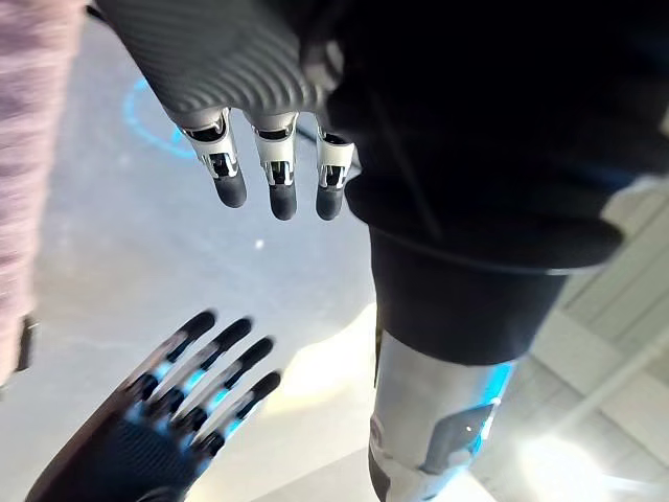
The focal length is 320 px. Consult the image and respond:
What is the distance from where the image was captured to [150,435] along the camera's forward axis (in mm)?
157

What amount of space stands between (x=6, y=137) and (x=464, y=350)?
6.73 inches

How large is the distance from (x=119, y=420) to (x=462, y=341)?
168 mm

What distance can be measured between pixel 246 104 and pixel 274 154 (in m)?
0.066

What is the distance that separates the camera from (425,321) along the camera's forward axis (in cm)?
6.8

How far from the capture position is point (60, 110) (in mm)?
160

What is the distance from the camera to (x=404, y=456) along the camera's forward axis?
3.73 inches

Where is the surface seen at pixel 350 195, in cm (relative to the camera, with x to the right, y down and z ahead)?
(0.2, -1.4, 6.6)

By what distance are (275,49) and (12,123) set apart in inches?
4.90

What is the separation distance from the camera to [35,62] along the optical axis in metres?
0.108

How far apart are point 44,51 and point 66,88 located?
6.1 centimetres

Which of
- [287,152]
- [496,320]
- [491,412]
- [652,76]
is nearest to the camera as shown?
[652,76]

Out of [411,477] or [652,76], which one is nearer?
[652,76]

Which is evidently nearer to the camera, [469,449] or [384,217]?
[384,217]

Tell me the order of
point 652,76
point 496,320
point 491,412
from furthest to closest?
point 491,412, point 496,320, point 652,76

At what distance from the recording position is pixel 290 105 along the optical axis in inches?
2.98

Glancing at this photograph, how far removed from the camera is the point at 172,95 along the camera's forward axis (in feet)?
0.277

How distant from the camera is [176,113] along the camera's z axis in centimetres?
9.5

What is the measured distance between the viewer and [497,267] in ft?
0.175

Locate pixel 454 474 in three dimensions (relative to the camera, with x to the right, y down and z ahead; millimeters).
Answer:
(35, 67, 99)

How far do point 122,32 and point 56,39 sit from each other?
0.076m

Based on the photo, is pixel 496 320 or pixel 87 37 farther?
pixel 87 37

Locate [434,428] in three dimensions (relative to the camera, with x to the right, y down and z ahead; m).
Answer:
(0.024, 0.045, 0.084)
